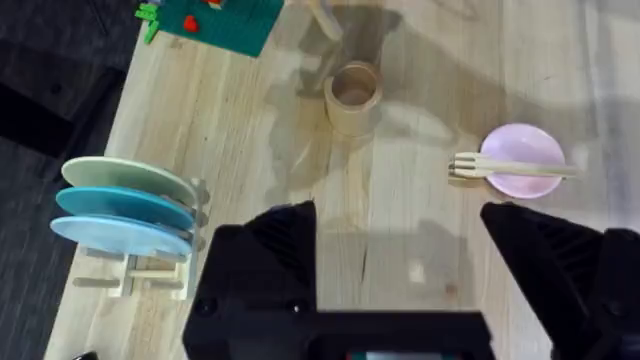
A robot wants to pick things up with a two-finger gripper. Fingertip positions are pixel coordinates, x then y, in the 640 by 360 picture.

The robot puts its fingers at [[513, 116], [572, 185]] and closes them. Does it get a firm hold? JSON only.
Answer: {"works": true}

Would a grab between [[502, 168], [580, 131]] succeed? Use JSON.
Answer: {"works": false, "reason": "finger_hits_object"}

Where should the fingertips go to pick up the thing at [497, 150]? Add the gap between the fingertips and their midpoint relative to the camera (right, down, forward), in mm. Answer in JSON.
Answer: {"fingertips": [[481, 134], [541, 203]], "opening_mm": 90, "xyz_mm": [197, -16, 371]}

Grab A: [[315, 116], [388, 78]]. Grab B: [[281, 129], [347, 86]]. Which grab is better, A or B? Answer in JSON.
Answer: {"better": "A", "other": "finger_hits_object"}

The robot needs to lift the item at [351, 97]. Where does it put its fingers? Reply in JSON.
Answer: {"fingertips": [[317, 102], [391, 98]]}

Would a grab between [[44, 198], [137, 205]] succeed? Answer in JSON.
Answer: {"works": false, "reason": "finger_hits_object"}

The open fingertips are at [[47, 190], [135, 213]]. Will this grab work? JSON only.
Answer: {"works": false, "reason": "finger_hits_object"}

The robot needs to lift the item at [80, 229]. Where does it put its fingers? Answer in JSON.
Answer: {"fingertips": [[75, 248], [122, 156]]}

